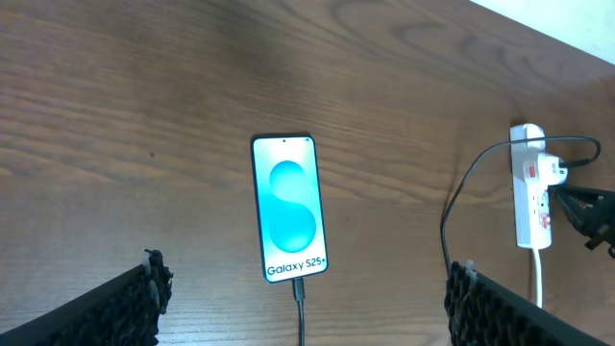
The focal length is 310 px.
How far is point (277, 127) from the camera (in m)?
0.360
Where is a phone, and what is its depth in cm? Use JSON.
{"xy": [284, 166], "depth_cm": 34.7}
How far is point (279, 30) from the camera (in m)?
0.375
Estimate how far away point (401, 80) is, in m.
0.444
